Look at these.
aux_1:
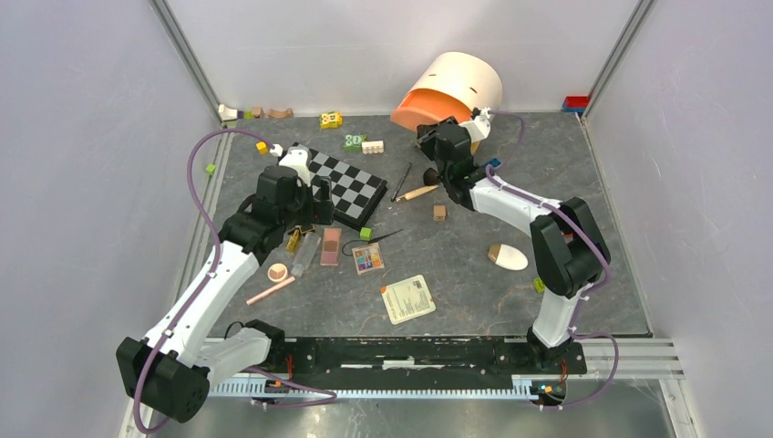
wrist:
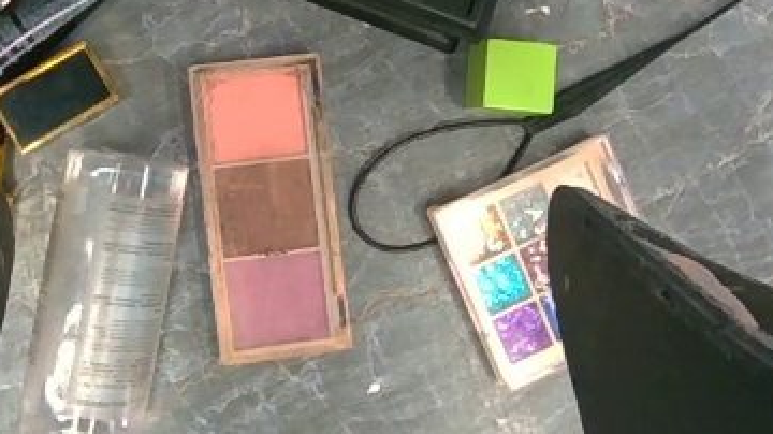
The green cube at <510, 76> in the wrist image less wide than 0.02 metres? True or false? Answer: False.
